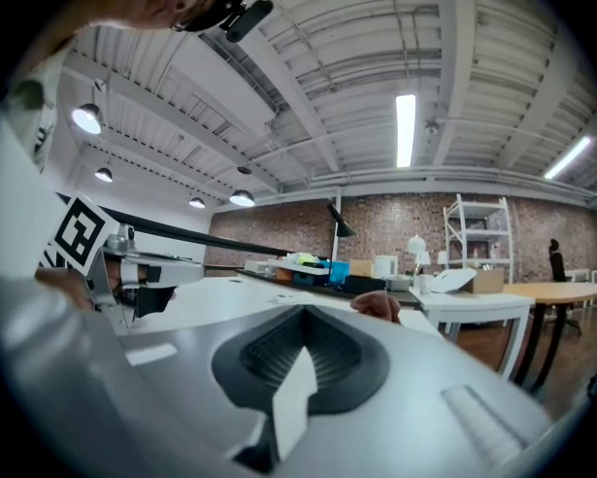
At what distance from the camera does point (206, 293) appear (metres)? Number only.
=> 0.39
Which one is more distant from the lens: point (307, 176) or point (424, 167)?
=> point (307, 176)
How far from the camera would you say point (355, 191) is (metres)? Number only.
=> 2.92
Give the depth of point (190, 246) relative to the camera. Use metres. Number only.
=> 5.23
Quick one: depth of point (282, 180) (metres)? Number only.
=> 3.88
